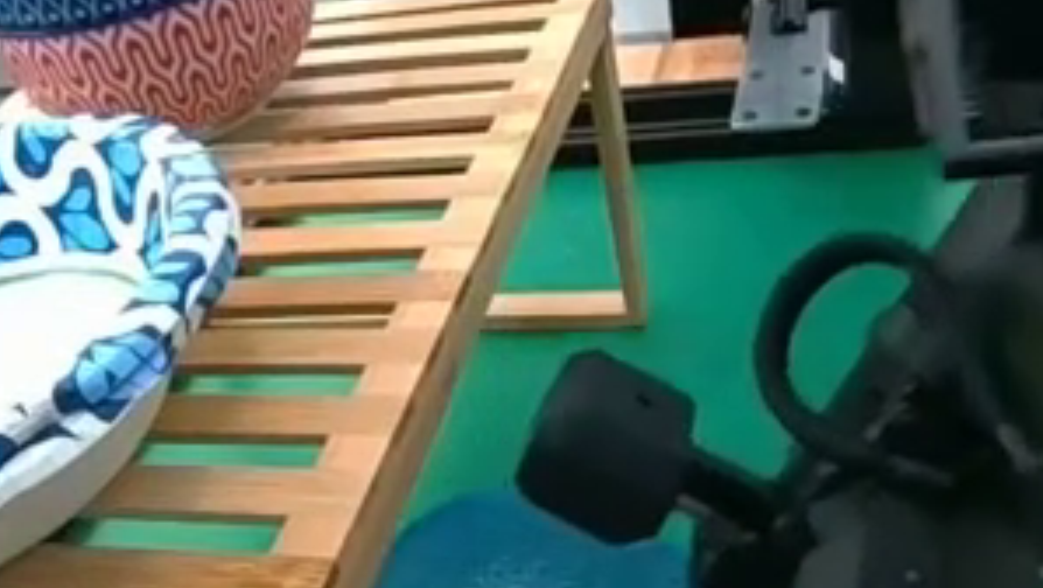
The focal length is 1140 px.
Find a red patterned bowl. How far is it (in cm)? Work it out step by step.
Pixel: (183, 68)
Edge pixels: (32, 99), (308, 21)
Span in pixels = sqrt((308 - 32)**2 + (99 - 21)**2) = 287 px
True span ~ 9.9 cm
Distance from the camera = focal length * true span / span in pixels = 1140 * 9.9 / 287 = 39.3 cm
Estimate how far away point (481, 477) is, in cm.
52.1
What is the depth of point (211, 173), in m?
0.276
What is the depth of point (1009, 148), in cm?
21.4
